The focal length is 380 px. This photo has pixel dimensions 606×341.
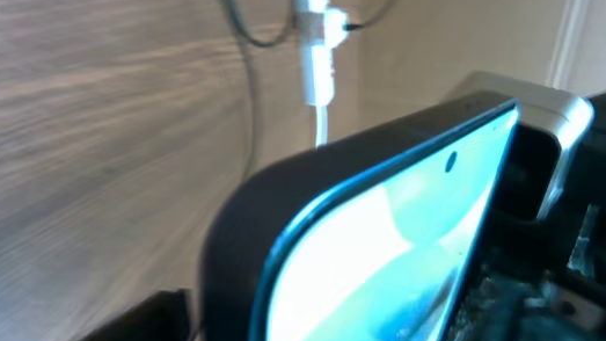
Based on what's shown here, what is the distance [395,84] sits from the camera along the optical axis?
0.926m

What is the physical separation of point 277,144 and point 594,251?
1.397ft

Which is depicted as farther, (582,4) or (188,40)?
(582,4)

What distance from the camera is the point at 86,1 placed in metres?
0.260

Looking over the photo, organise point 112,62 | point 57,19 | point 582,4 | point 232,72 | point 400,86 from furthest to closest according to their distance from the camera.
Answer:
point 400,86 → point 582,4 → point 232,72 → point 112,62 → point 57,19

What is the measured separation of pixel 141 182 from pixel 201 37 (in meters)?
0.150

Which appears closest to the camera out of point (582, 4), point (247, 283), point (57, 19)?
point (247, 283)

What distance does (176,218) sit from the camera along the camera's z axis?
37.2cm

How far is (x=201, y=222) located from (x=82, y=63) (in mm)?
197

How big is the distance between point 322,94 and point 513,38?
0.468 metres

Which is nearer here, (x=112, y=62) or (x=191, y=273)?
(x=112, y=62)

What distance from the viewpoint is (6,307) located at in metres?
0.238

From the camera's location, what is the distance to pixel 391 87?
3.067 feet

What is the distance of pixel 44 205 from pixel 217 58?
0.707 ft

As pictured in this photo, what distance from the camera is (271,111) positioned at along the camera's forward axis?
0.526 m

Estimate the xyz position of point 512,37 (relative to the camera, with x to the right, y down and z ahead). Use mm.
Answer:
(451, -286, 780)

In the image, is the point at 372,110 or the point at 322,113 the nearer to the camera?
the point at 322,113

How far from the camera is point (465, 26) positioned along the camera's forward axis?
80.9 cm

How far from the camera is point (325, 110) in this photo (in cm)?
72.6

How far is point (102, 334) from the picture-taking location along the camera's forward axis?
0.231 feet

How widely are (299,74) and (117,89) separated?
0.345 metres

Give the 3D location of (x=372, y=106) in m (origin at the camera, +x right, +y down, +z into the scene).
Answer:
(0.182, -0.167, 0.976)

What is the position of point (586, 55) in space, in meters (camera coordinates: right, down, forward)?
(0.589, -0.240, 0.739)
